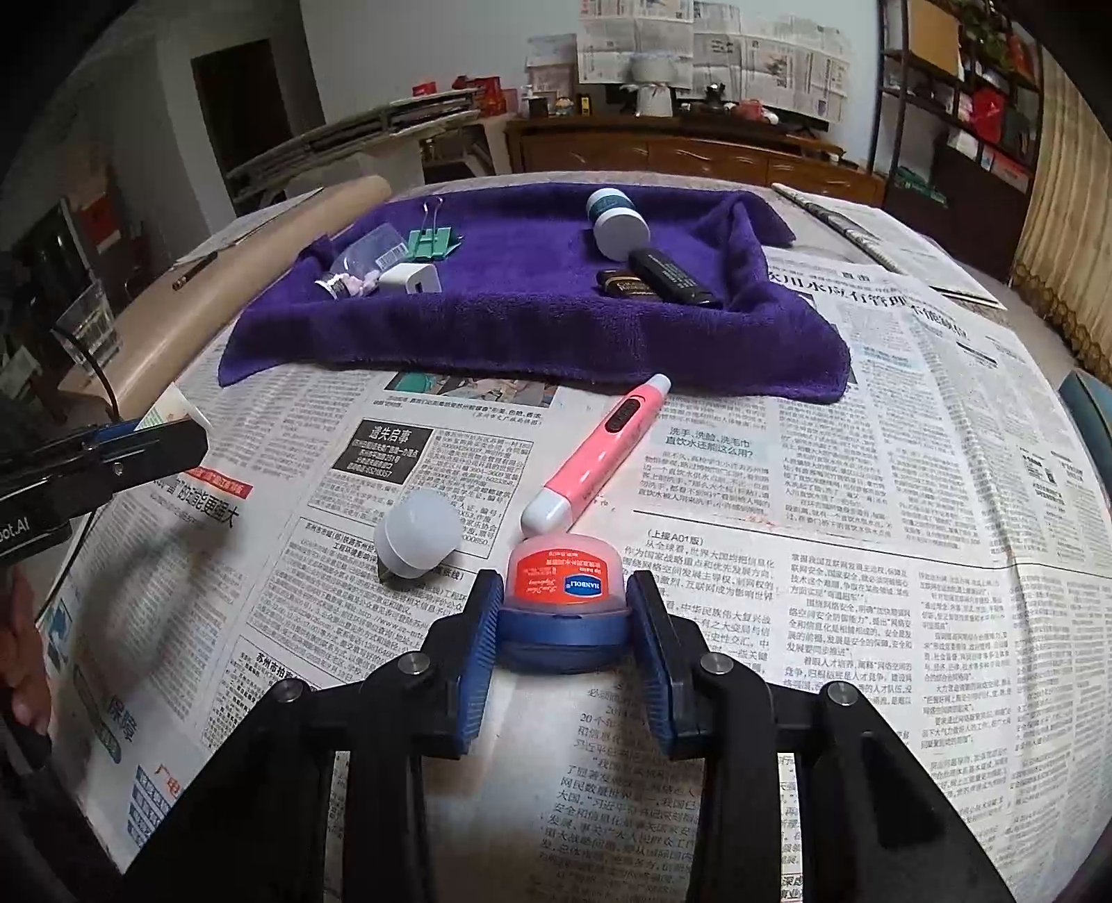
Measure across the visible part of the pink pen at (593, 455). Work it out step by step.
Real size ≈ 1.5 cm
Opposite edges: (580, 445), (614, 472)
Size in pixels = √((614 - 580)² + (472 - 445)²) = 43 px
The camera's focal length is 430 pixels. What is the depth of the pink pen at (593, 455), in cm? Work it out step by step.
Depth = focal length · real size / size in pixels = 430 · 1.5 / 43 = 15.0 cm
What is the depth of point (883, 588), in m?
0.117
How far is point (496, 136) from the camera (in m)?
1.558
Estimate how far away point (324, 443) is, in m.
0.184
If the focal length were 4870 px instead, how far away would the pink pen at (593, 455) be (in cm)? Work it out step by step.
Depth = focal length · real size / size in pixels = 4870 · 1.5 / 43 = 169.9 cm
